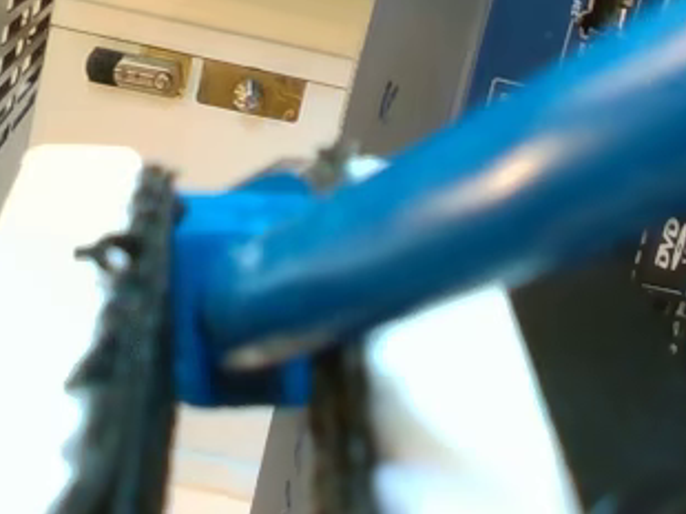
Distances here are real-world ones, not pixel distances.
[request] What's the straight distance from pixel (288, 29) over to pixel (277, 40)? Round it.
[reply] around 0.03 m
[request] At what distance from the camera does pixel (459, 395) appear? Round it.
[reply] around 0.08 m
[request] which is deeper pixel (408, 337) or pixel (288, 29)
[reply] pixel (288, 29)
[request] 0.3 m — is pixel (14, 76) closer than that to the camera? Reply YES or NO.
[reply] NO
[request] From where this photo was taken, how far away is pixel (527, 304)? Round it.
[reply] around 0.09 m
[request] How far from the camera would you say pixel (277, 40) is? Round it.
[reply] around 2.86 m
